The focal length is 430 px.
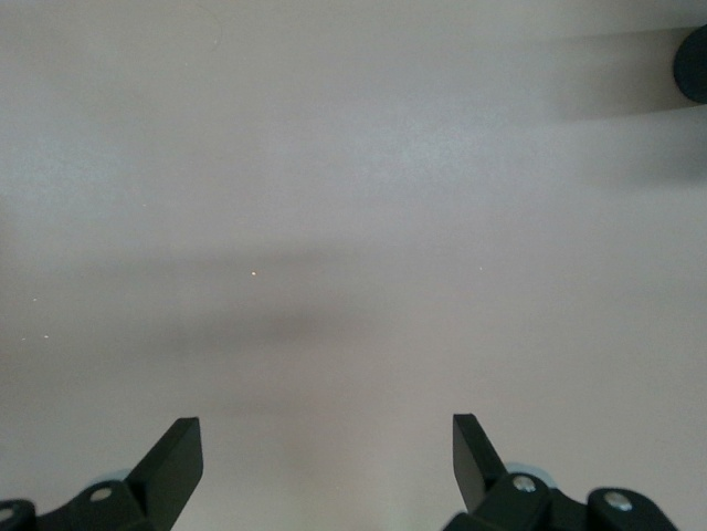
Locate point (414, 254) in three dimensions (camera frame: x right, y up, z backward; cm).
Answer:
(7.9, 1.7, -58.2)

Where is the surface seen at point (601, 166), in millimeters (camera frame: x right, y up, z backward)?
(325, 133, -562)

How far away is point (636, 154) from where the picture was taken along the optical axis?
1.837 feet

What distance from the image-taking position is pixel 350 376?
60.8cm

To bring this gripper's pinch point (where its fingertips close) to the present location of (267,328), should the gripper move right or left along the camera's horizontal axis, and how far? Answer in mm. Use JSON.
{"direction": "left", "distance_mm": 113}

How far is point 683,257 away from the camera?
579mm

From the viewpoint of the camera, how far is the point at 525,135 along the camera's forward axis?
1.828ft

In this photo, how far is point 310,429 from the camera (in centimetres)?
62.0

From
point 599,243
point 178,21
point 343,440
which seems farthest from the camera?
point 343,440

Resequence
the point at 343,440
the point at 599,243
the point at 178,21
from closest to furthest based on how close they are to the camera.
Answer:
1. the point at 178,21
2. the point at 599,243
3. the point at 343,440

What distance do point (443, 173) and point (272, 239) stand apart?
0.245 meters

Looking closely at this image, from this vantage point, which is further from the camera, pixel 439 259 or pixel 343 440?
pixel 343 440

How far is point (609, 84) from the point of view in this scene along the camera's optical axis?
54.7 cm

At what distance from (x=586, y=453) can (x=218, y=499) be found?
551 millimetres

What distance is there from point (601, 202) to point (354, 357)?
396 millimetres

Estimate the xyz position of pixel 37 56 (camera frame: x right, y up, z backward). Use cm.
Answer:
(-41.2, 27.1, -54.7)

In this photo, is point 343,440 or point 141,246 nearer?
point 141,246

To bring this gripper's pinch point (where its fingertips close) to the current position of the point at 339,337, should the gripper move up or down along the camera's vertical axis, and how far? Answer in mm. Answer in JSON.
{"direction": "down", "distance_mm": 39}

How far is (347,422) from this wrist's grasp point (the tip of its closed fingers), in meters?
0.483

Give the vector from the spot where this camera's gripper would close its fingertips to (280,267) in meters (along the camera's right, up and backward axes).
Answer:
(-0.093, 0.060, -0.422)

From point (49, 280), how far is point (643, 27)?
2.811 ft

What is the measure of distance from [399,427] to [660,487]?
0.400 metres

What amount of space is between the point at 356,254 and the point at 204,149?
244 mm

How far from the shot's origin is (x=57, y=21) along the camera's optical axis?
54.1 centimetres

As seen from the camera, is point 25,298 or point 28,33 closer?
point 28,33

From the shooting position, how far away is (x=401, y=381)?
0.608 meters

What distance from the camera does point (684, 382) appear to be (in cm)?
60.6
